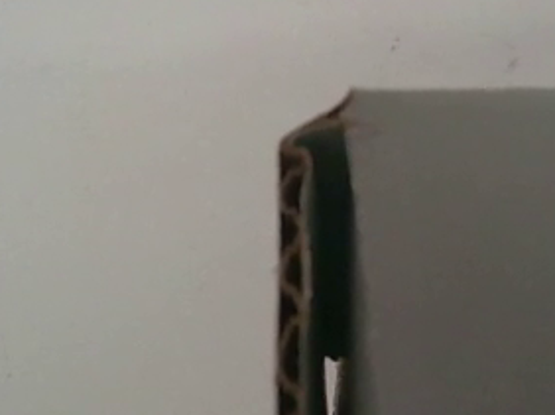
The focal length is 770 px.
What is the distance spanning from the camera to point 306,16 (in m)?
0.266

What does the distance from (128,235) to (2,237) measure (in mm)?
38

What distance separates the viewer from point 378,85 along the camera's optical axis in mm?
252

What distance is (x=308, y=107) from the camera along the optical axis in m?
0.251

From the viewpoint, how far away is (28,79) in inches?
10.40

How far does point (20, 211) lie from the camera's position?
0.243 m

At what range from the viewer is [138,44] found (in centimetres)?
26.7

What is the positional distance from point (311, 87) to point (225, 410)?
0.350ft

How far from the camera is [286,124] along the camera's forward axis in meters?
0.248

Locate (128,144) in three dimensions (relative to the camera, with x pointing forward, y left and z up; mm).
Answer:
(250, 46, 19)

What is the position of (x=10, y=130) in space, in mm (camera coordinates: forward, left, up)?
(256, 85, 24)

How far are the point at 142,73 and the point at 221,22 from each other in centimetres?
3.2

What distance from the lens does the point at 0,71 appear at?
267mm

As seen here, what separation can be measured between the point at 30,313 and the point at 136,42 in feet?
0.319

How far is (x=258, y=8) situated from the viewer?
269 millimetres

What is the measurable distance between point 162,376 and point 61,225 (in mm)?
58

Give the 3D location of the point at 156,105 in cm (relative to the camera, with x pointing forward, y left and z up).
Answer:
(25.6, 3.8, 3.3)
